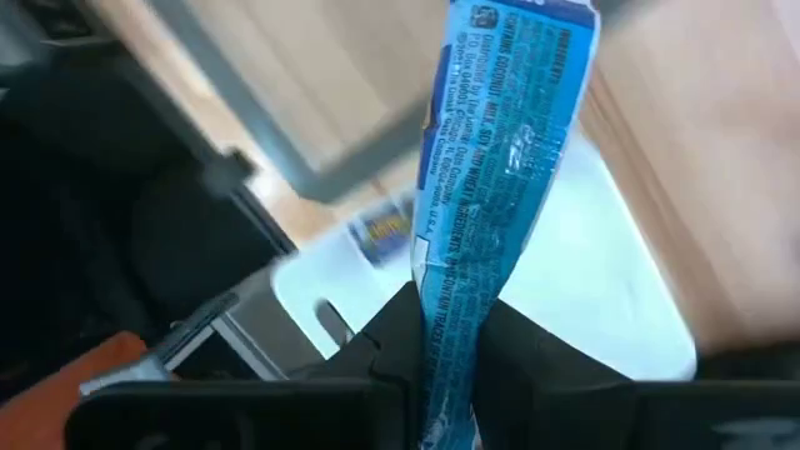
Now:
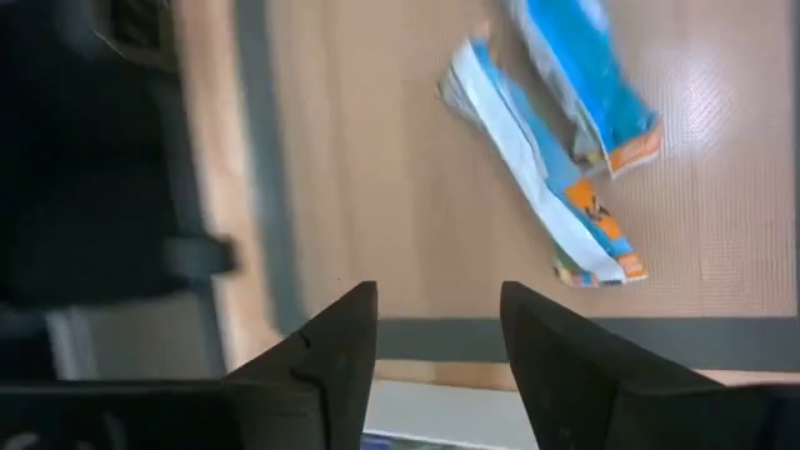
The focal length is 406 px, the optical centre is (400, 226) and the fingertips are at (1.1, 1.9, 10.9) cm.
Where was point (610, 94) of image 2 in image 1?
out of view
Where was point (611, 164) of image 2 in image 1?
out of view
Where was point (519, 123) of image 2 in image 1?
out of view
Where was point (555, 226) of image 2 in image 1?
out of view
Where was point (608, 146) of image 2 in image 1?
out of view
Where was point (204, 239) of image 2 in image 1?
[218, 159]
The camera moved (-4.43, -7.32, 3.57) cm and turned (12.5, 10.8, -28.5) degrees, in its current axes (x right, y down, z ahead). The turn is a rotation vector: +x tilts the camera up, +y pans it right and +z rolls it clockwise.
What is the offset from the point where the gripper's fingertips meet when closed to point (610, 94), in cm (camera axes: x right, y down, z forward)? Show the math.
Match in image 1: out of view, so can't triangulate
Depth ≈ 17.2 cm
Right of the camera = (x - centre x) · depth / focal length = (610 - 400) · 17.2 / 406 = 8.9 cm
Down from the camera = (y - centre y) · depth / focal length = (94 - 226) · 17.2 / 406 = -5.6 cm
Offset = (right, down, depth) - fingertips = (8.9, -5.6, 17.2) - (1.1, 1.9, 10.9) = (7.8, -7.5, 6.3) cm
Would the fingertips close on that exact spot? no
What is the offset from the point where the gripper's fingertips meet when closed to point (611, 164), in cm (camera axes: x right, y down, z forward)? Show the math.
Match in image 1: out of view, so can't triangulate
Depth ≈ 18.3 cm
Right of the camera = (x - centre x) · depth / focal length = (611 - 400) · 18.3 / 406 = 9.5 cm
Down from the camera = (y - centre y) · depth / focal length = (164 - 226) · 18.3 / 406 = -2.8 cm
Offset = (right, down, depth) - fingertips = (9.5, -2.8, 18.3) - (1.1, 1.9, 10.9) = (8.4, -4.7, 7.4) cm
Would the fingertips close on that exact spot? no
